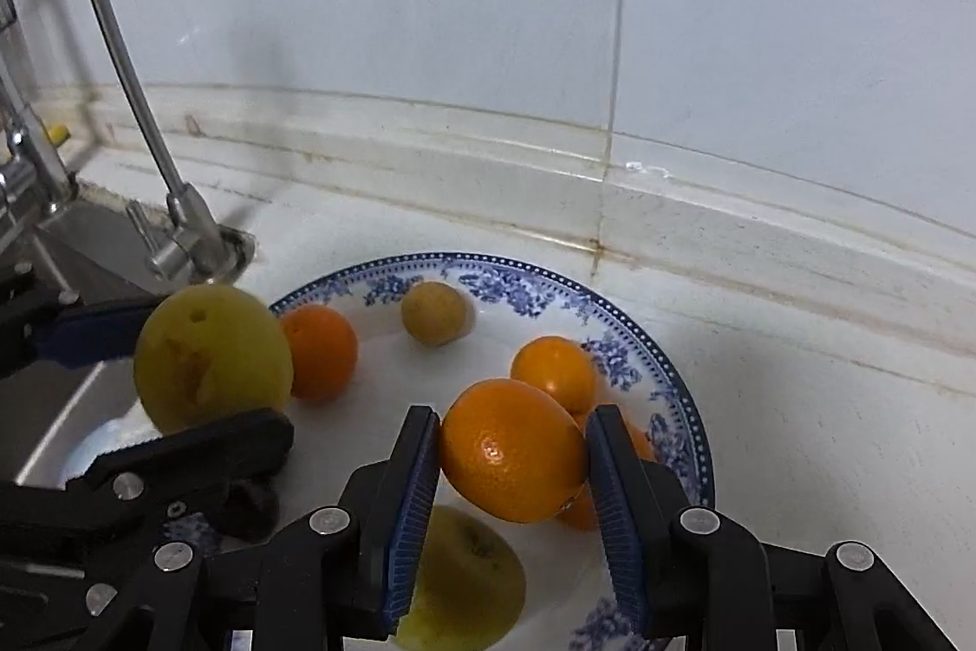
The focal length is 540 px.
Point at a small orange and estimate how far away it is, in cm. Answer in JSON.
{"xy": [511, 452], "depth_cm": 10.7}
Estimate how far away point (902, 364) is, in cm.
21.4
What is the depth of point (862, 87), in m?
0.175
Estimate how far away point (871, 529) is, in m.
0.162
